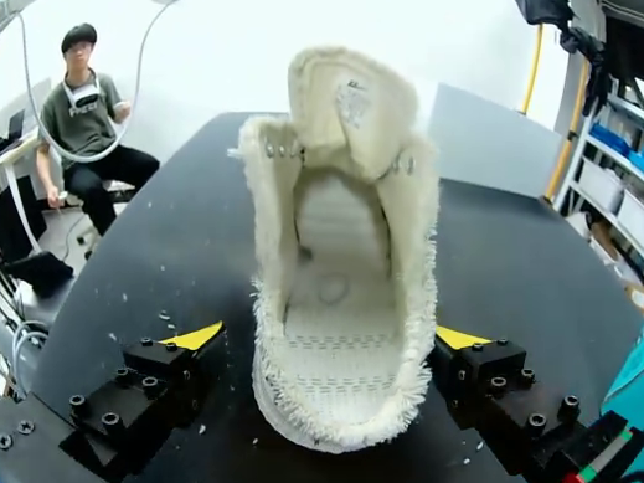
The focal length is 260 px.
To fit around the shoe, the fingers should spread 7.5 centimetres.
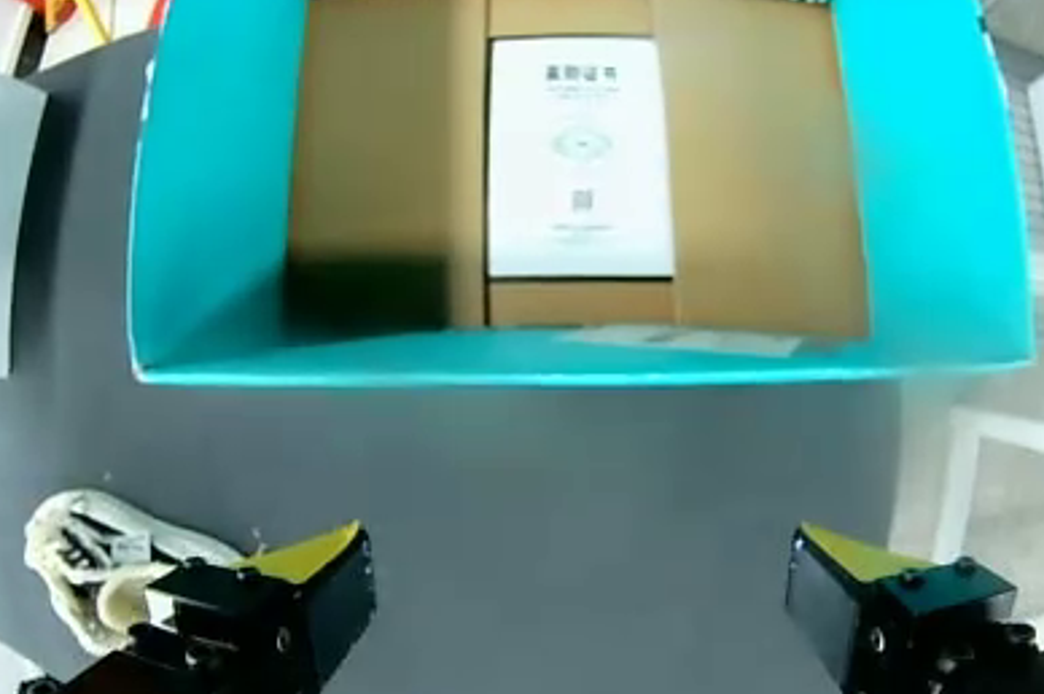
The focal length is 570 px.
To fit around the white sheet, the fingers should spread 11.0 centimetres.
